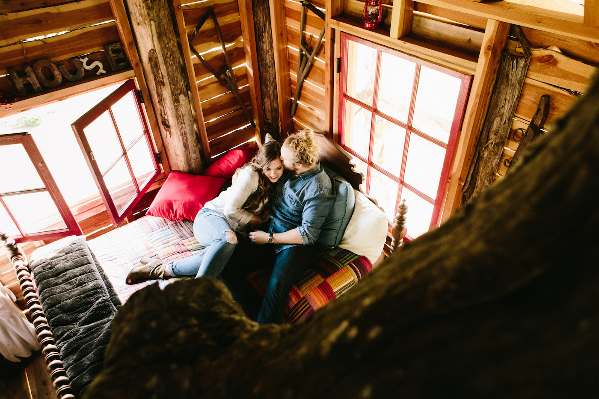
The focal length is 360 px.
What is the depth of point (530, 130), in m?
1.877
